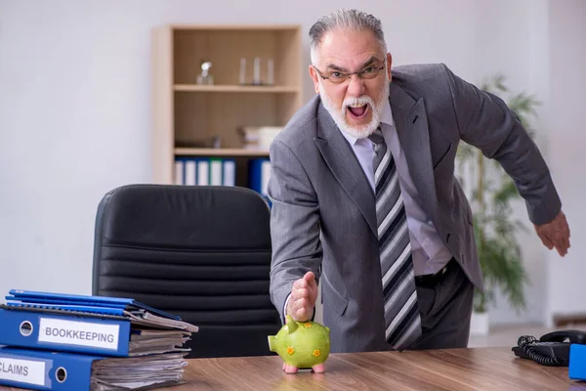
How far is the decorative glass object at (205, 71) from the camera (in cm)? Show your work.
Opposite edges: (205, 61), (205, 85)
Actual size ≈ 15.1 cm
Apparent size = 85 - 61 = 24 px
Focal length ≈ 830 px
Distance = focal length · actual size / apparent size = 830 · 15.1 / 24 = 522.2 cm
